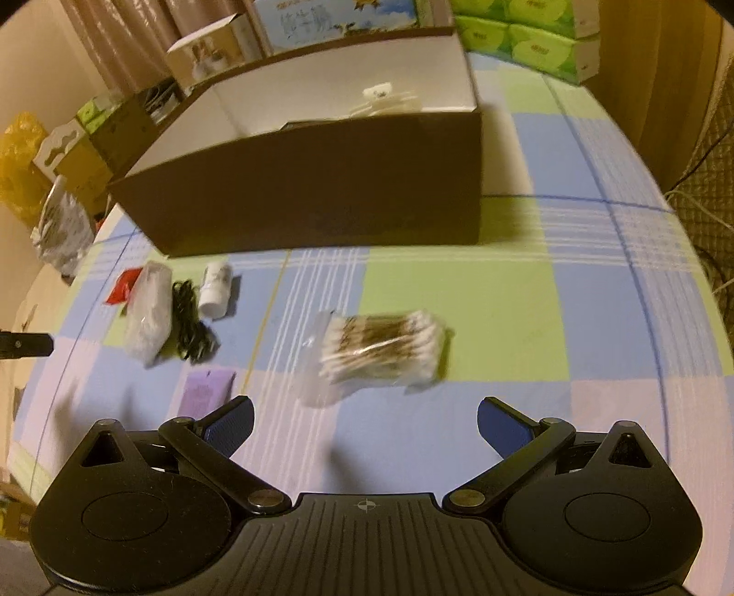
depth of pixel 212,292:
27.0cm
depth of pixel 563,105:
35.1cm
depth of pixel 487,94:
39.1cm
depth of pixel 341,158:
21.0cm
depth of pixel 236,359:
25.8cm
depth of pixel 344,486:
19.0cm
